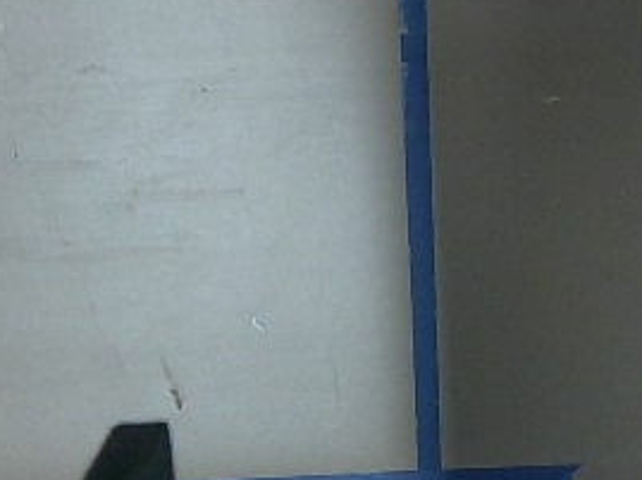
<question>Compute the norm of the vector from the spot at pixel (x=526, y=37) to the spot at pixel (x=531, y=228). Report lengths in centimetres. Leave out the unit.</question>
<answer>7.6</answer>
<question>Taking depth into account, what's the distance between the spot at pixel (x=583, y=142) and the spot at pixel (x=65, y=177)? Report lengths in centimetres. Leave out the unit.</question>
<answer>19.8</answer>
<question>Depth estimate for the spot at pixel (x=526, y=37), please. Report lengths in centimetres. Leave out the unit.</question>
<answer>40.2</answer>
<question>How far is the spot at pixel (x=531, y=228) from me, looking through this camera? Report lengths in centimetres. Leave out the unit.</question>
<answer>43.2</answer>
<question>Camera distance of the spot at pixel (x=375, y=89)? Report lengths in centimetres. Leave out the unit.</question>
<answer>41.5</answer>
